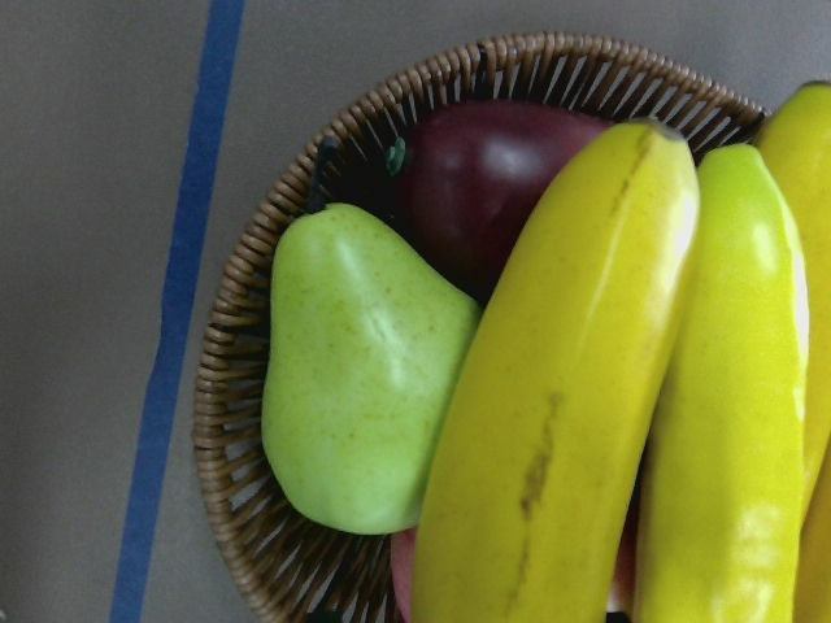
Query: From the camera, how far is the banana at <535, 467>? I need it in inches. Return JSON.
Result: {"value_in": 4.8}
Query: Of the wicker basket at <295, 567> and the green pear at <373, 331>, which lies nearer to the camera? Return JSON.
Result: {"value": "green pear"}
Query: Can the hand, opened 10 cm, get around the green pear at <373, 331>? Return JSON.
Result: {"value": true}
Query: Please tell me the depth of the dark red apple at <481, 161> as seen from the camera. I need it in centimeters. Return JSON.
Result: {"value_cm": 15.9}
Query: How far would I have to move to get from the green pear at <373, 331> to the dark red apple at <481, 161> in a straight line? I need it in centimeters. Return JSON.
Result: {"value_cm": 5.4}
